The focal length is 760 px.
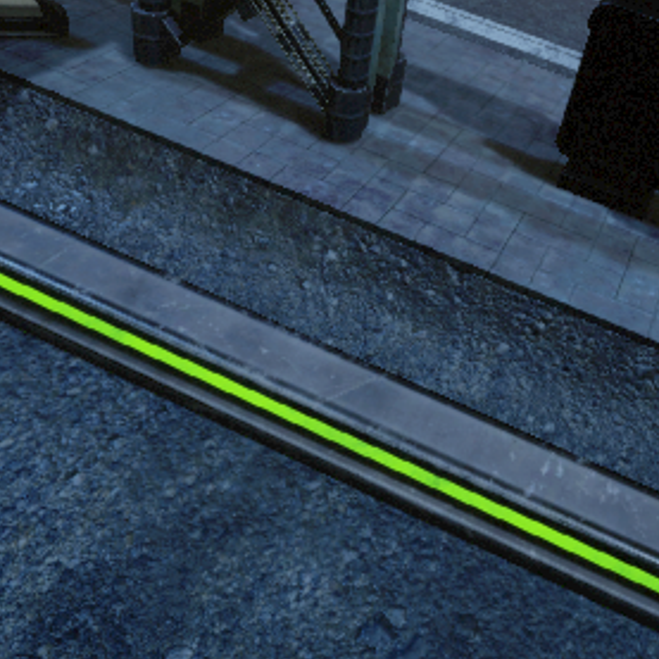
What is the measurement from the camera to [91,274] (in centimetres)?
743

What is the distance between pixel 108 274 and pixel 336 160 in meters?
2.65

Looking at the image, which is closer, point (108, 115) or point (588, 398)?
point (588, 398)

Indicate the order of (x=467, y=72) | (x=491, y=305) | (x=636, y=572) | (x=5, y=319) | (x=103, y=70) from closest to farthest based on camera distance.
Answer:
(x=636, y=572)
(x=491, y=305)
(x=5, y=319)
(x=103, y=70)
(x=467, y=72)

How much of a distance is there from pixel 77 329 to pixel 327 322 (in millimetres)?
2257

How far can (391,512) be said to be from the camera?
6.73 meters

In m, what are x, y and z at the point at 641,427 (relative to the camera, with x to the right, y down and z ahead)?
(2.99, 0.94, 6.98)

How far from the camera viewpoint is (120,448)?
23.1ft

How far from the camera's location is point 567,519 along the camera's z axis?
590 cm

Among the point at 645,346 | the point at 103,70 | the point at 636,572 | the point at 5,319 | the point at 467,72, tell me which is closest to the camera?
the point at 636,572

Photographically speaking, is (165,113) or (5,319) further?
(165,113)

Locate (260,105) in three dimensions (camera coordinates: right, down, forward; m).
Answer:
(-0.76, -2.67, 9.13)

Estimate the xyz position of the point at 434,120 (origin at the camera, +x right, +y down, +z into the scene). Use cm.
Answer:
(134, -266, 933)

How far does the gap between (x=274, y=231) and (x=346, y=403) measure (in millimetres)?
2398

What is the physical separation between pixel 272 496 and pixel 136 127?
4.28 meters

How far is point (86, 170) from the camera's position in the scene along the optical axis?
8865mm

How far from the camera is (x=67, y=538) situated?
6482mm

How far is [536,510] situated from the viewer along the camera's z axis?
597 cm

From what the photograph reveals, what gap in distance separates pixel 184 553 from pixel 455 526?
213cm

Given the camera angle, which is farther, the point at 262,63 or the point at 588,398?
the point at 262,63

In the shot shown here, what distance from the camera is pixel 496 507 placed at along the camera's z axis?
6521 millimetres

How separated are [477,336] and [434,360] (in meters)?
0.48

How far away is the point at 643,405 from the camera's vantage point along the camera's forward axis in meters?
6.99
